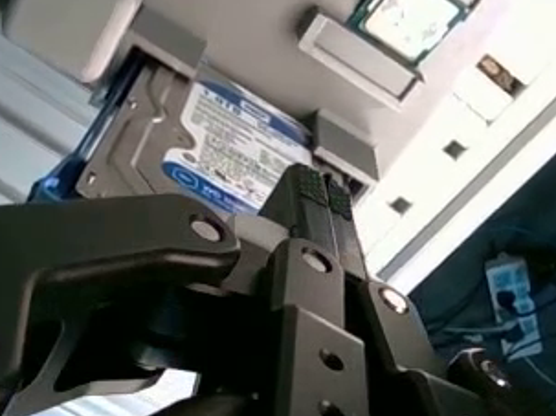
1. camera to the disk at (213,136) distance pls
28.0 cm
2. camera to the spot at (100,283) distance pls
9.5 cm
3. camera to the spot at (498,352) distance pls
141.5 cm
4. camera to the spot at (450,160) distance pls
37.0 cm
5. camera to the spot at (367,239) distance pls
39.2 cm
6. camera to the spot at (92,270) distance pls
9.3 cm
